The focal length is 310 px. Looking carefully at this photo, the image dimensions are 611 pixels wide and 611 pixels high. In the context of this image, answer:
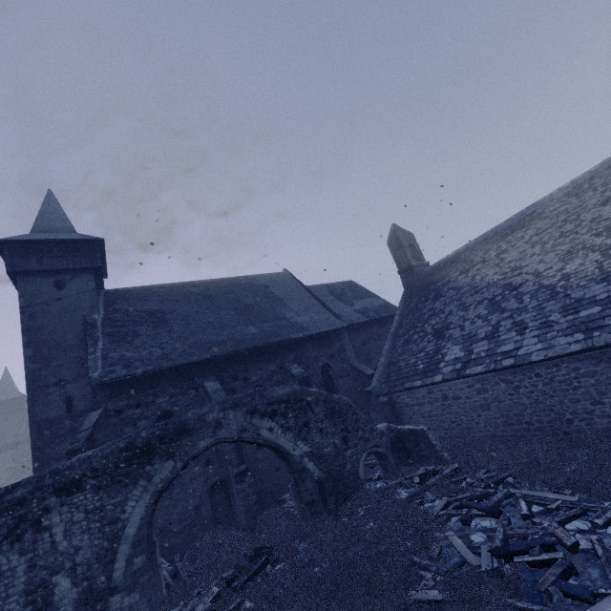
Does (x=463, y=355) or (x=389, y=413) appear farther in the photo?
(x=389, y=413)

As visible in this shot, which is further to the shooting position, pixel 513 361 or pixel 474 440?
pixel 474 440

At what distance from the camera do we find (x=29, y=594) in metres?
7.05

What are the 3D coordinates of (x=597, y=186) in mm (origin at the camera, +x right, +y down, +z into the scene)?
(11822, -4818, 12383)

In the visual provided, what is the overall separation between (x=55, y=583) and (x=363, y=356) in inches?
637

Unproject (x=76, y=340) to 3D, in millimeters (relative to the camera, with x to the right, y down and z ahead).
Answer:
(-11045, 1683, 14758)

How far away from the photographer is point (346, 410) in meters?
11.9

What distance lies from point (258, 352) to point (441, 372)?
8910mm

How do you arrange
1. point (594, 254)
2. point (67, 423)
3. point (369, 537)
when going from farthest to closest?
point (67, 423) > point (594, 254) > point (369, 537)

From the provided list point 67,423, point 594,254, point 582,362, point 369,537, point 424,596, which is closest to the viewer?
point 424,596

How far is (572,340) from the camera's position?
9375 mm

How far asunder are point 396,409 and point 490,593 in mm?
10595

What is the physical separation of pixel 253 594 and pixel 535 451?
8914mm

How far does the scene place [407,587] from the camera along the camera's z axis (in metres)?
5.91

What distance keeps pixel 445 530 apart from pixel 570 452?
4.50m

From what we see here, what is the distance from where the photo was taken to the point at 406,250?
67.7 ft

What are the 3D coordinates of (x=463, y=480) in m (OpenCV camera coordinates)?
(4.76, 5.28, 9.21)

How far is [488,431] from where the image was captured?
466 inches

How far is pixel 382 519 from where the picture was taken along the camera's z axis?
873cm

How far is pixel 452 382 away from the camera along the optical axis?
1284 cm

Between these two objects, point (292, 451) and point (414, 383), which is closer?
point (292, 451)

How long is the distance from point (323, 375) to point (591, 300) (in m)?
12.2

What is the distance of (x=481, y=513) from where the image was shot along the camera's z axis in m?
7.56
